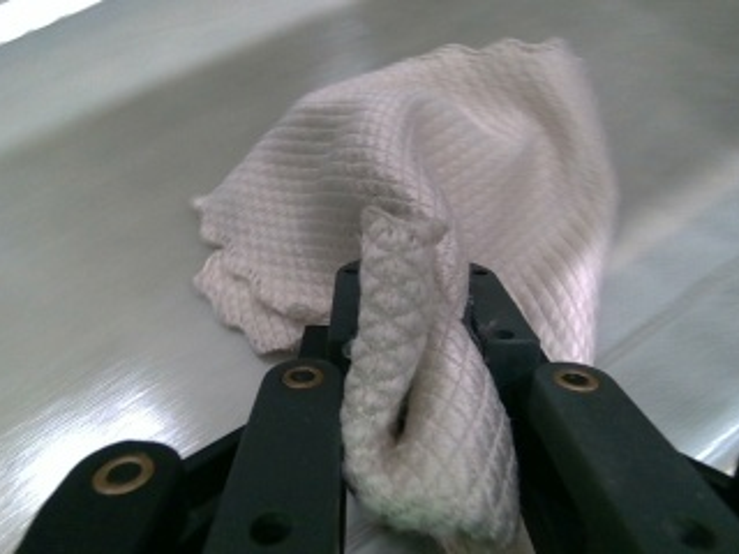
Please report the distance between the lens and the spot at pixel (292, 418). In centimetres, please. 6.7 centimetres.
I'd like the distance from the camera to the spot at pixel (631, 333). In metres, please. 0.114 metres.
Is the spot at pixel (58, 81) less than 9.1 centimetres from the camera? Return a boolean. False
